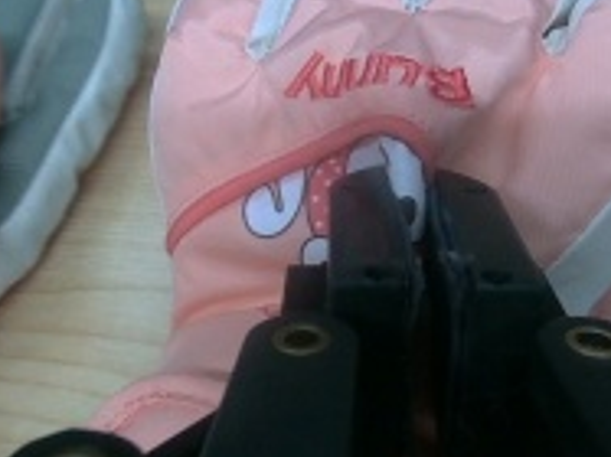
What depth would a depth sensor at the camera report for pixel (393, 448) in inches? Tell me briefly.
Approximately 3.2in.
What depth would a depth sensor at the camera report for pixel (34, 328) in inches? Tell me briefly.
Approximately 8.1in.
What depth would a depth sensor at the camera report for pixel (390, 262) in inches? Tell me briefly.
Approximately 3.2in.
